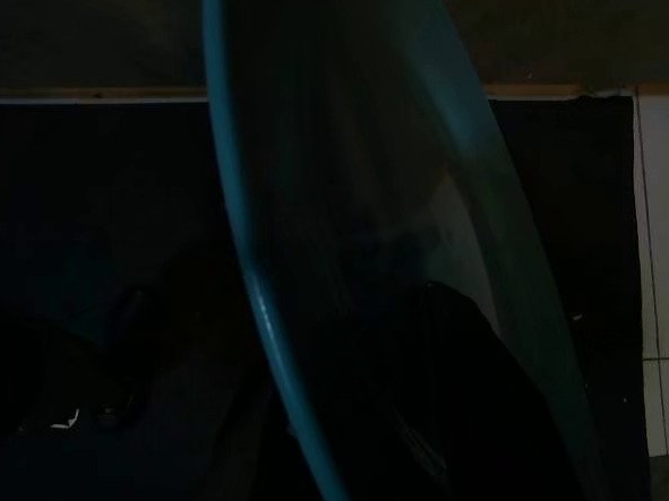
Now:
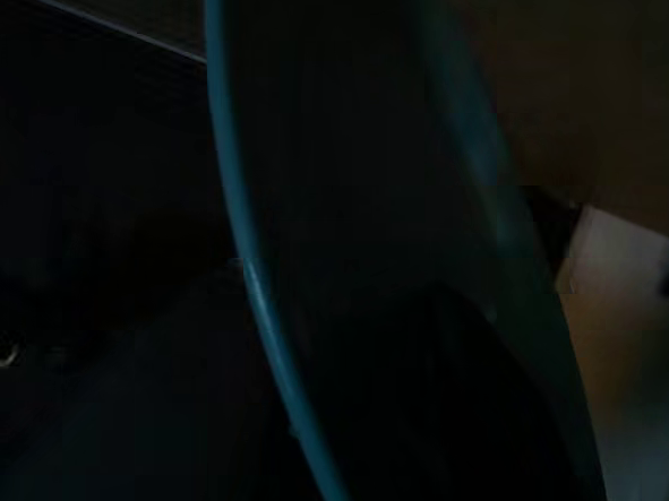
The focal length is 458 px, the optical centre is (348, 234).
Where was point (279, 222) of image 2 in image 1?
on the gripper
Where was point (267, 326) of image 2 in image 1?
on the gripper
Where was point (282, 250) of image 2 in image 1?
on the gripper
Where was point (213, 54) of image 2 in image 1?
on the gripper
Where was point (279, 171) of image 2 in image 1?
on the gripper
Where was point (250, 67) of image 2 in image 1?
on the gripper
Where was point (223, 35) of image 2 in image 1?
on the gripper
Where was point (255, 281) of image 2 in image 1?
on the gripper
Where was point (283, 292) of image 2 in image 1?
on the gripper
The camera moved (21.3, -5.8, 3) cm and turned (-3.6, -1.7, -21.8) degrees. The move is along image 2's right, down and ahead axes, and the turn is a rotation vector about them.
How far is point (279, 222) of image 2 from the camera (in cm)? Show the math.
Same point in image 1: it moves with the camera, so can't triangulate
Estimated depth ≈ 7.5 cm
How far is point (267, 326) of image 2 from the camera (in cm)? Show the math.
Same point in image 1: it moves with the camera, so can't triangulate
Estimated depth ≈ 6.8 cm
